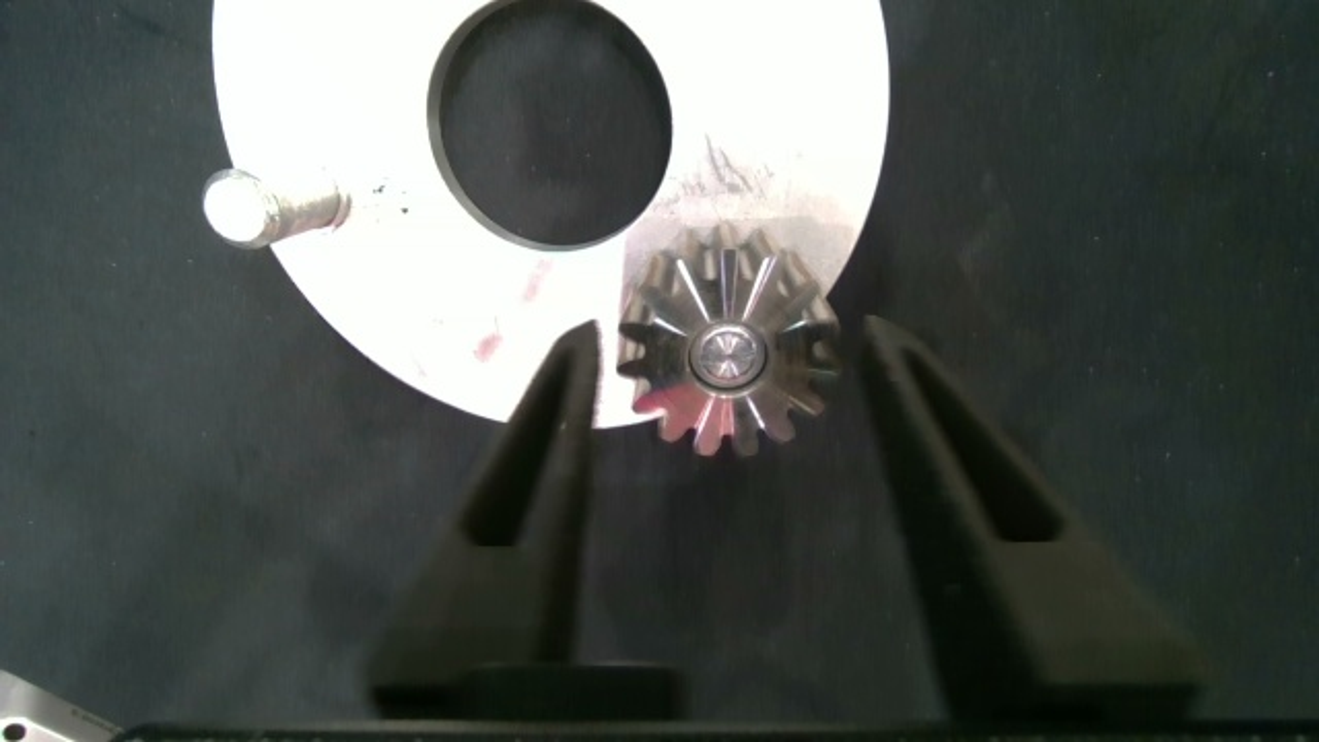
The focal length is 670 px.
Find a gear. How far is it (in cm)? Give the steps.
Location: (730, 322)
Opposite edges: (623, 341), (835, 341)
Apparent size = 835 - 623 = 212 px
Actual size: about 3.8 cm
Distance from the camera = focal length * actual size / apparent size = 670 * 3.8 / 212 = 12.0 cm
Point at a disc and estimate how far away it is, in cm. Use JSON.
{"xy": [442, 295], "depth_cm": 15.3}
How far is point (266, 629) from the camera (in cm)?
20.4
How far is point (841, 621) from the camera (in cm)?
19.3
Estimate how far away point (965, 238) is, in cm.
15.1
